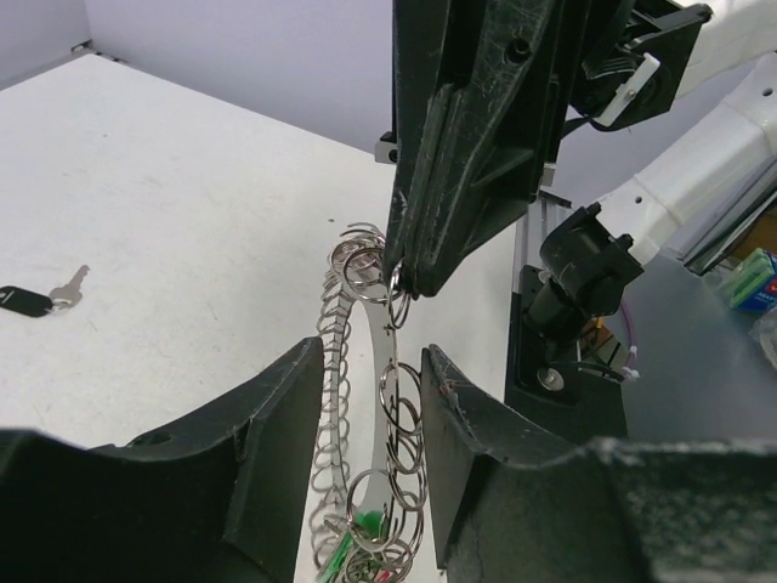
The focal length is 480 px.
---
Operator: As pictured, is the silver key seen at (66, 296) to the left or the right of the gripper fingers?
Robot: left
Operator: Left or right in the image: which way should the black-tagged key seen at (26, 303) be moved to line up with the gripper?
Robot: right
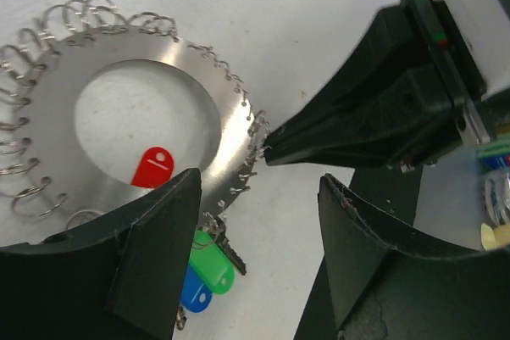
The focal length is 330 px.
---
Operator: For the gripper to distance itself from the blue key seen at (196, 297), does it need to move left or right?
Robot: right
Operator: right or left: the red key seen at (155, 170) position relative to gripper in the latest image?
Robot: left
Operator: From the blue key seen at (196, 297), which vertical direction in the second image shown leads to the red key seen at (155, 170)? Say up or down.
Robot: up
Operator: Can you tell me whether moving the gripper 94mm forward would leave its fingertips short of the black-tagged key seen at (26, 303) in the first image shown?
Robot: yep
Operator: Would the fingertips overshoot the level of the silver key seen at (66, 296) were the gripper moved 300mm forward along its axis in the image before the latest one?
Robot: yep
